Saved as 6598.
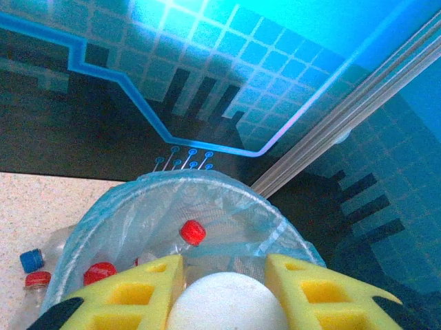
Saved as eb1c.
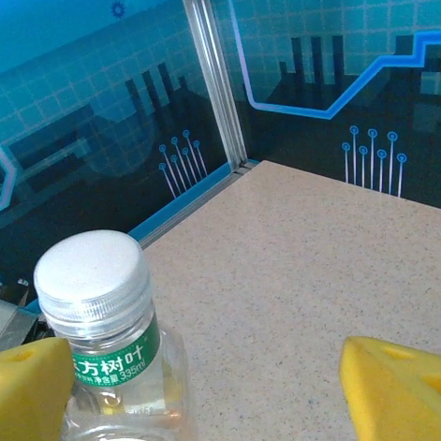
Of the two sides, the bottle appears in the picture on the left.
